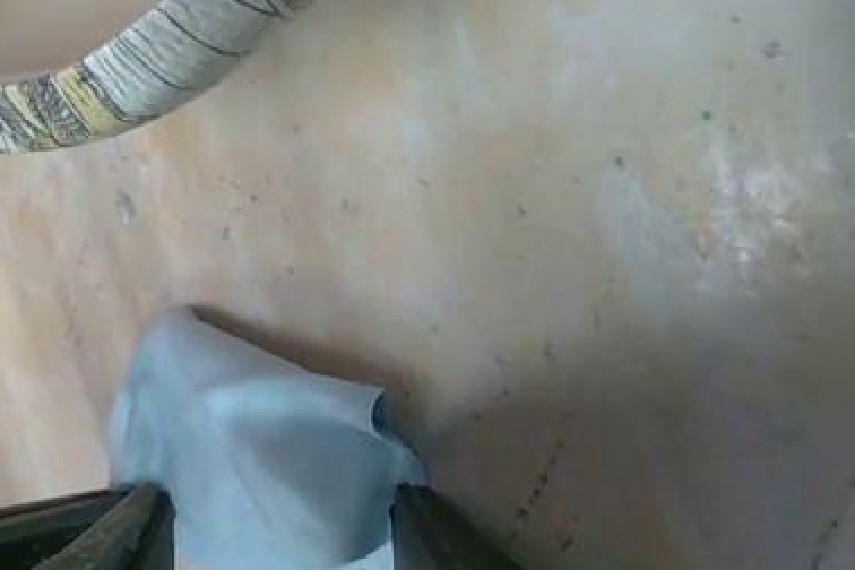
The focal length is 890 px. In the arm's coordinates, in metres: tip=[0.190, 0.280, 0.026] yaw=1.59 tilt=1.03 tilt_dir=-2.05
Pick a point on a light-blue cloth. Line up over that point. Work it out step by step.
Light-blue cloth: pixel (279, 462)
Going straight down, the gripper lands at: (333, 484)
Error right in the image ~ -0.012 m
Error up in the image ~ -0.001 m
Image right, in the arm's axes = (cos(yaw), sin(yaw)) = (cos(1.59), sin(1.59)) = (-0.019, 1.000)
Image up, in the arm's axes = (-sin(yaw), cos(yaw)) = (-1.000, -0.019)
Move = error right * image right + error up * image up = -0.012 * (-0.019, 1.000) + (-0.001) * (-1.000, -0.019) = (0.001, -0.012) m
Target = tip + move = (0.190, 0.280) + (0.001, -0.012) = (0.191, 0.268) m
Distance to move = sqrt(0.001**2 + (-0.012)**2) = 0.012 m
Already lined up (within 0.02 m)? 0.012 < 0.02, so yes
